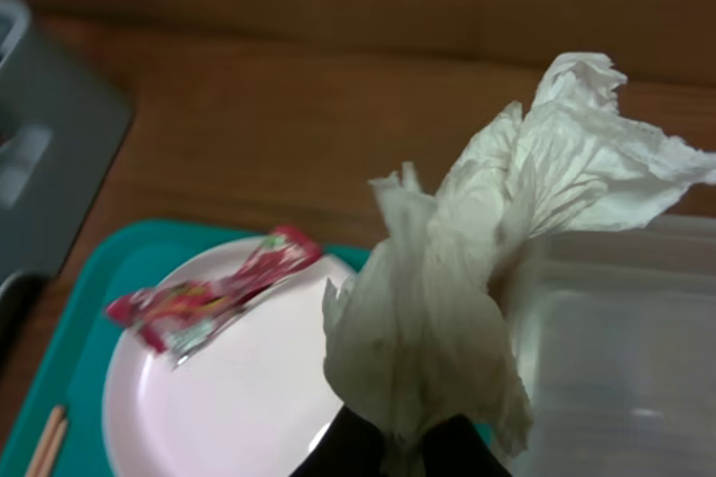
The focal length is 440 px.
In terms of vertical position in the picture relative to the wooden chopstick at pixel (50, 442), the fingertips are further up.
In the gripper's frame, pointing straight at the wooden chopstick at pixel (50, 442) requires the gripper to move down.
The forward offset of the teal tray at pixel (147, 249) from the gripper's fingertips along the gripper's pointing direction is 0.226 m.
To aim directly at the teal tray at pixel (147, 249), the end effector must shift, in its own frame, down.
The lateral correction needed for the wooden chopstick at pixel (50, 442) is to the left.
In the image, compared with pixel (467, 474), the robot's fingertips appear higher.
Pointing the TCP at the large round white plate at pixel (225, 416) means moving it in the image down.
